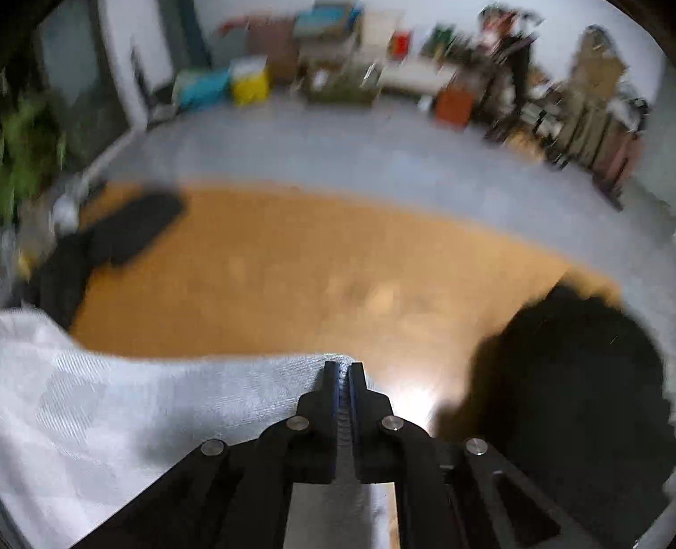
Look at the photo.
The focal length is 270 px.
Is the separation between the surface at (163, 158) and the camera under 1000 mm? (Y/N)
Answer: N.
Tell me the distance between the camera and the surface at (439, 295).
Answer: 273 mm.
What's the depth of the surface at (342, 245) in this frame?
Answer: 312 mm.
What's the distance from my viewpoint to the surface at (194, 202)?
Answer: 374 mm.
